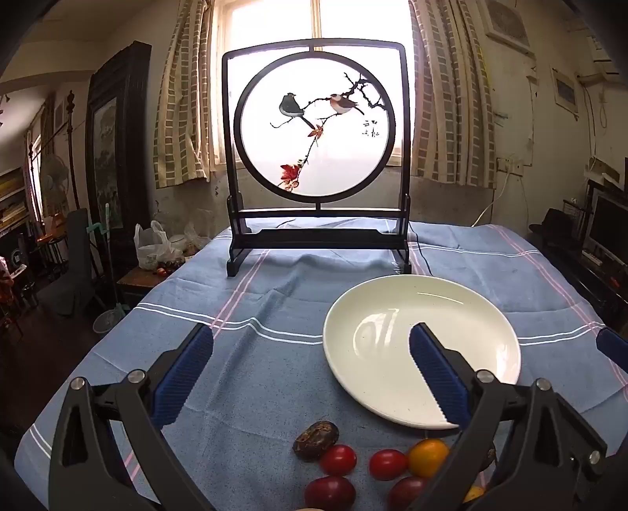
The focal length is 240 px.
lens-to-spot at (x=280, y=250) distance = 21 inches
depth reading for the spot at (x=154, y=114) = 41 inches
far object the spot at (x=514, y=200) vs the spot at (x=259, y=388) = the spot at (x=514, y=200)
dist the spot at (x=154, y=114) to the spot at (x=259, y=388) = 62 inches
line length the spot at (x=340, y=392) to the spot at (x=280, y=250) = 14 inches
estimated depth of the spot at (x=225, y=92) = 14 inches
